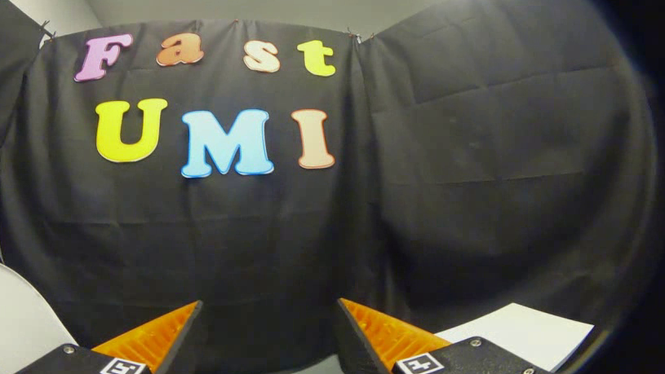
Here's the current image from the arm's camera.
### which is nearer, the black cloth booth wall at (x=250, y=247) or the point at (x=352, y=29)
The black cloth booth wall at (x=250, y=247).

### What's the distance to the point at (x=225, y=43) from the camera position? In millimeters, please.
Approximately 1124 mm.

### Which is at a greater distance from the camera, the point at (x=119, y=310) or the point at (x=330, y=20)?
The point at (x=330, y=20).

